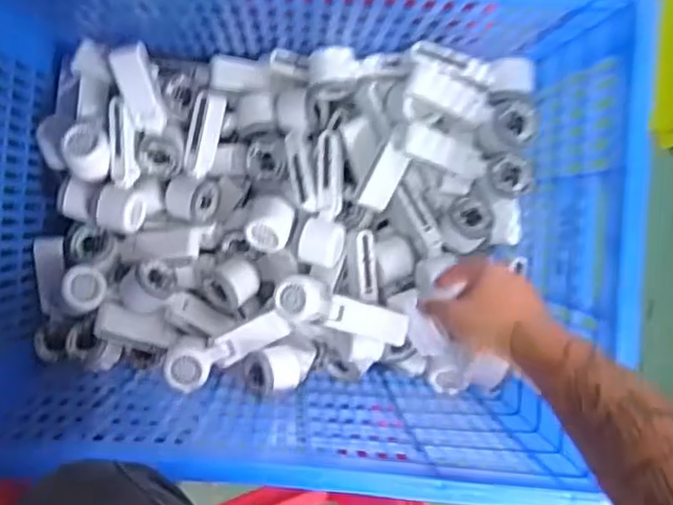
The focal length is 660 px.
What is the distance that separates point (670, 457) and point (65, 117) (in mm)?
755

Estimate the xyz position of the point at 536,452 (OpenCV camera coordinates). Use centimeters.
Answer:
(20.0, 20.0, 69.0)

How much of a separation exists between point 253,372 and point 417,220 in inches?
11.05

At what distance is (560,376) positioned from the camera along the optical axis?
482 millimetres

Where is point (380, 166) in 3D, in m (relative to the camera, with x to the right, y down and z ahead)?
(0.053, -0.106, 0.810)

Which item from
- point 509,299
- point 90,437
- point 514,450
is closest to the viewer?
point 509,299

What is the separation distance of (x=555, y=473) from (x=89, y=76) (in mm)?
690

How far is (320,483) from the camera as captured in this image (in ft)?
1.91

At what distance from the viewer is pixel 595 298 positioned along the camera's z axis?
2.111 ft

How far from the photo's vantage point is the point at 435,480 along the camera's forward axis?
1.946ft

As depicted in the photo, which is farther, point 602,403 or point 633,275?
point 633,275

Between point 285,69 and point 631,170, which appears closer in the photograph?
point 631,170

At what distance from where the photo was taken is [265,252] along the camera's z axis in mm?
837

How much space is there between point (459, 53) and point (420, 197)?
0.587 ft

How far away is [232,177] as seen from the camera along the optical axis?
87.9 cm

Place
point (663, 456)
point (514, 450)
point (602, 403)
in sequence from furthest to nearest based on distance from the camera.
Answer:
1. point (514, 450)
2. point (602, 403)
3. point (663, 456)

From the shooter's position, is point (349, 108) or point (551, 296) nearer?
point (551, 296)

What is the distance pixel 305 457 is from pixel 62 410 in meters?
0.29

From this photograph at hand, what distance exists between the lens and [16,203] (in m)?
0.81

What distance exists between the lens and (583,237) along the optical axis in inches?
26.22

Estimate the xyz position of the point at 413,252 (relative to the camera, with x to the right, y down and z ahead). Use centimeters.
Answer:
(9.6, -0.2, 85.2)

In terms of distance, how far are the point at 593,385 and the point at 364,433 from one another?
306mm

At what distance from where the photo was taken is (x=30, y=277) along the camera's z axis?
84.6cm
